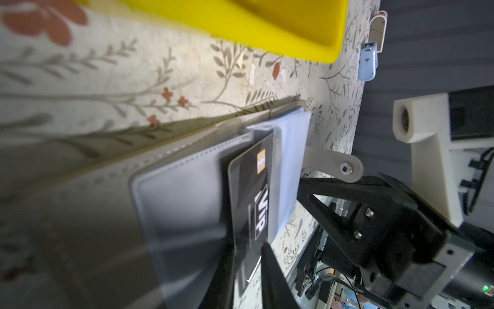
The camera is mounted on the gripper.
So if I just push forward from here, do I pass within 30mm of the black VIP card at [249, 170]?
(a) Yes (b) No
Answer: b
